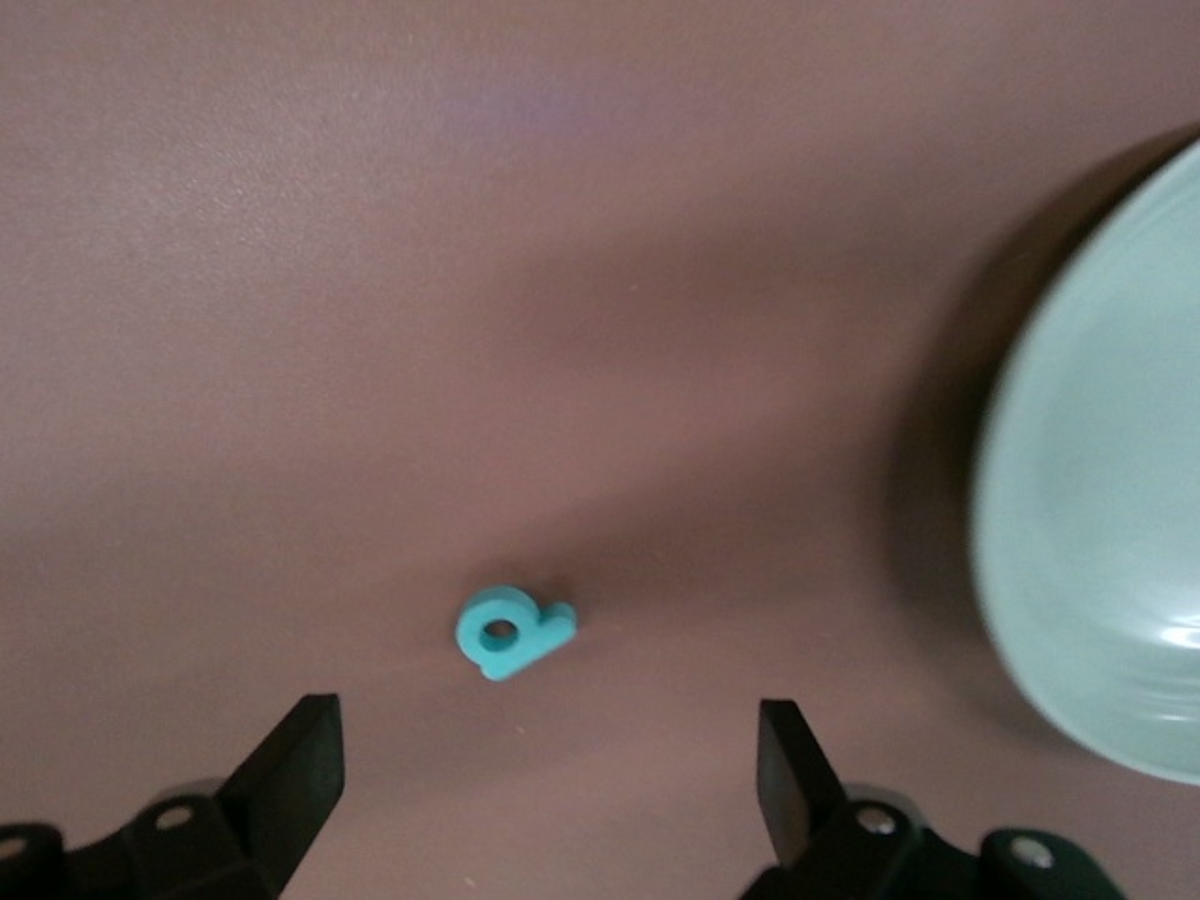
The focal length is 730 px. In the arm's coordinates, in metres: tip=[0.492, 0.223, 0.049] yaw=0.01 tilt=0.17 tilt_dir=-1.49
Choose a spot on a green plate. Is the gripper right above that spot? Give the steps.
Green plate: at (1107, 563)
Spot straight below the gripper: (563, 609)
Gap right in the image ~ 0.159 m
Gap up in the image ~ 0.011 m
Image right, in the arm's axes = (cos(yaw), sin(yaw)) = (cos(0.01), sin(0.01)) = (1.000, 0.010)
Image up, in the arm's axes = (-sin(yaw), cos(yaw)) = (-0.010, 1.000)
Move = gap right * image right + gap up * image up = 0.159 * (1.000, 0.010) + 0.011 * (-0.010, 1.000) = (0.159, 0.013) m
New position = tip + move = (0.492, 0.223) + (0.159, 0.013) = (0.651, 0.236) m
Length of the move = sqrt(0.159**2 + 0.013**2) = 0.160 m
Lined up (within 0.02 m)? 0.160 >= 0.02, so no
